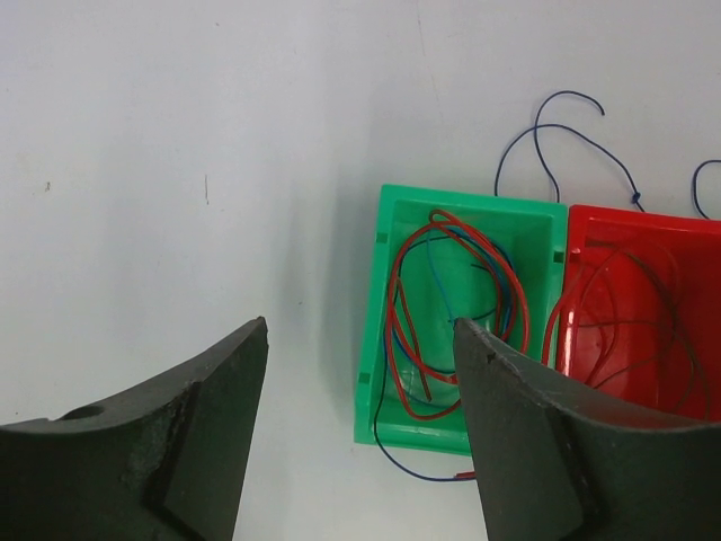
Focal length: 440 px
From the camera's viewpoint, the farther of the surface at column 543, row 516 and the surface at column 423, row 257 is the surface at column 423, row 257.
From where the picture was taken, the surface at column 247, row 251 is about thirty-seven centimetres away.
Seen from the camera, the surface at column 32, row 25 lies at a depth of thirty-nine centimetres.
The distance between the lens and the surface at column 677, row 198 is thirty-five centimetres.
The depth of the surface at column 94, row 72 is thirty-eight centimetres.
In this image, the depth of the surface at column 463, row 56 is roughly thirty-seven centimetres.
